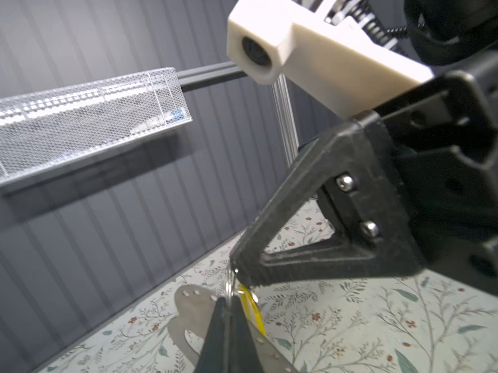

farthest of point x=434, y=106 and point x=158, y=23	point x=158, y=23
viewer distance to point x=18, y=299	40.6 centimetres
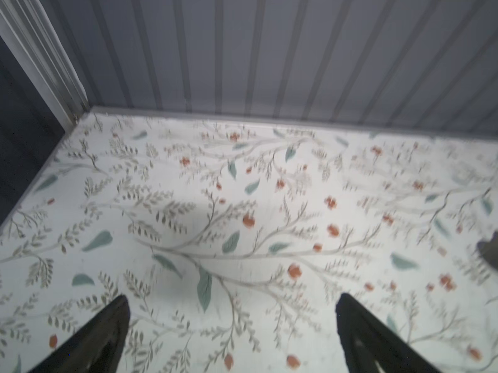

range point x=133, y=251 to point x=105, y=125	22.1 centimetres
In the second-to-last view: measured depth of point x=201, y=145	62.1 centimetres
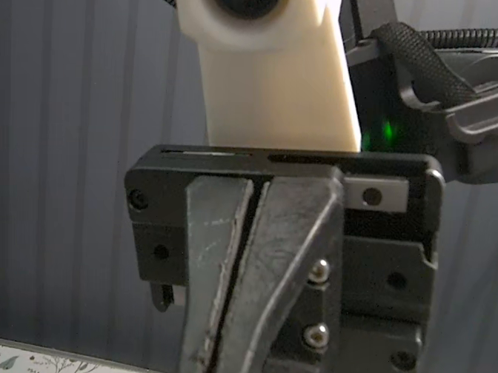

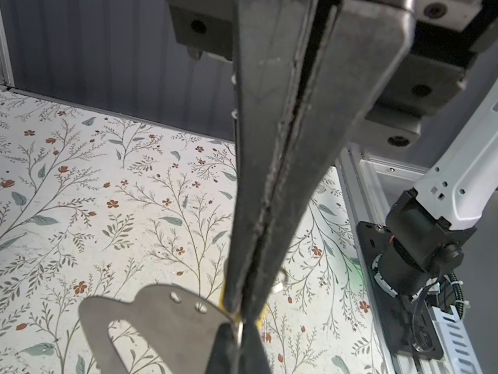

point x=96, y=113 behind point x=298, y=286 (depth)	15.7 centimetres
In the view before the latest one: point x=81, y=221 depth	68.8 centimetres
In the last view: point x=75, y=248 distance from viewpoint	43.3 centimetres
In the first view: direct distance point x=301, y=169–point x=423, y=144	4.5 centimetres
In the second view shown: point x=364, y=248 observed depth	26.4 centimetres
